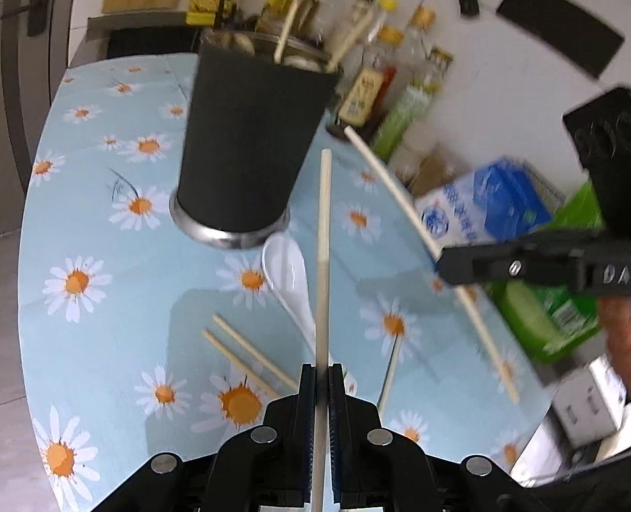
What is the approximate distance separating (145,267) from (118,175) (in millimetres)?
132

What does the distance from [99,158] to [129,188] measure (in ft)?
0.246

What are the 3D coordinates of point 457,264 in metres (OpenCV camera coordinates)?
(0.073, 0.003, 0.153)

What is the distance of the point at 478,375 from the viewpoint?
0.922ft

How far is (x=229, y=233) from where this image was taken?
0.273 meters

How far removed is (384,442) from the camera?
7.1 cm

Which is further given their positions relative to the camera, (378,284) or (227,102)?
(378,284)

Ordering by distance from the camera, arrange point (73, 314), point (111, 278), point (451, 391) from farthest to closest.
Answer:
1. point (451, 391)
2. point (111, 278)
3. point (73, 314)

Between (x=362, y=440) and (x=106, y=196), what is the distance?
311 mm

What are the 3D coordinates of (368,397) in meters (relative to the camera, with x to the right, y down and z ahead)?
(0.042, 0.109, 0.229)

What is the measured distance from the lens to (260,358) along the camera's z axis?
219 mm

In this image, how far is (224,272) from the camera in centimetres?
25.8

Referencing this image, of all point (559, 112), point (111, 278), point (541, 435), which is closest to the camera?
point (111, 278)

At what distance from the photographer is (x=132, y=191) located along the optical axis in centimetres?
28.0

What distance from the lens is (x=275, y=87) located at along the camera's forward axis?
0.586 ft

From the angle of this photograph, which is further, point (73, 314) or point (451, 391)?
point (451, 391)

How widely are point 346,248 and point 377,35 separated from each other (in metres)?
0.318

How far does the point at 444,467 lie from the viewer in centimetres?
6.4

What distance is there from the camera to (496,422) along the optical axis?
24.9 cm

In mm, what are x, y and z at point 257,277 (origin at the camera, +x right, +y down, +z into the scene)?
(-49, 18, 267)

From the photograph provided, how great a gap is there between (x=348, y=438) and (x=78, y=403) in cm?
18.8

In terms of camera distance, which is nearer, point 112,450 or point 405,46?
point 112,450

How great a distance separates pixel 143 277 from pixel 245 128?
138 mm
